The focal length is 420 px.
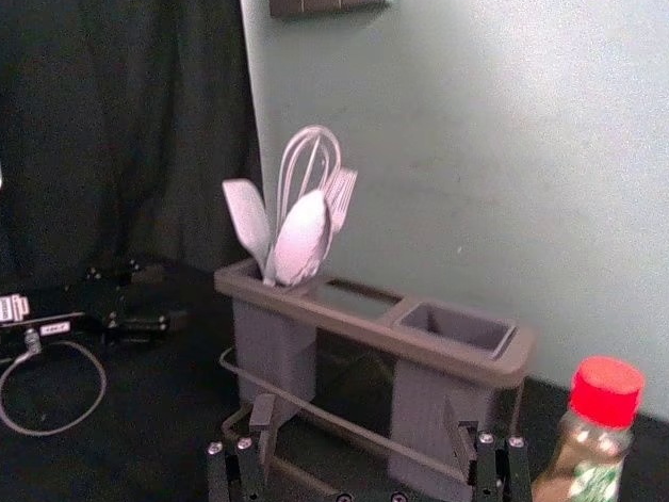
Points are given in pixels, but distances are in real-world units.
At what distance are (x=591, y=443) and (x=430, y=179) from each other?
619 mm

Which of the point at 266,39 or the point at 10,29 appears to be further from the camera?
the point at 266,39

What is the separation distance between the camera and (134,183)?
85.2cm

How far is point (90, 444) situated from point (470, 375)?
0.342 meters

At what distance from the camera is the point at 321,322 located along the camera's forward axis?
28.3cm

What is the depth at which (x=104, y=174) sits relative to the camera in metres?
0.800

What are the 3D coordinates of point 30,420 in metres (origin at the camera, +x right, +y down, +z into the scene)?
(-0.290, 0.162, 0.395)

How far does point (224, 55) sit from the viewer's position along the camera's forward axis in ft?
2.878

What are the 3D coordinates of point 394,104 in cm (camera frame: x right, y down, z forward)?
(11.4, -27.7, 79.6)

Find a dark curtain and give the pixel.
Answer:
[119,123]

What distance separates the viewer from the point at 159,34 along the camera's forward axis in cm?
81.0

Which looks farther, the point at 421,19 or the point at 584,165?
the point at 421,19

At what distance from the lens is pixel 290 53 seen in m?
0.892

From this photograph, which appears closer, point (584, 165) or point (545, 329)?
point (584, 165)

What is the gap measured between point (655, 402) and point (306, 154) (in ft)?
2.616

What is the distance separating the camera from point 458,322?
28.3cm

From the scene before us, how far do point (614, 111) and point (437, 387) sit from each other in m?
0.579

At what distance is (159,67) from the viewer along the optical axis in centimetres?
82.7
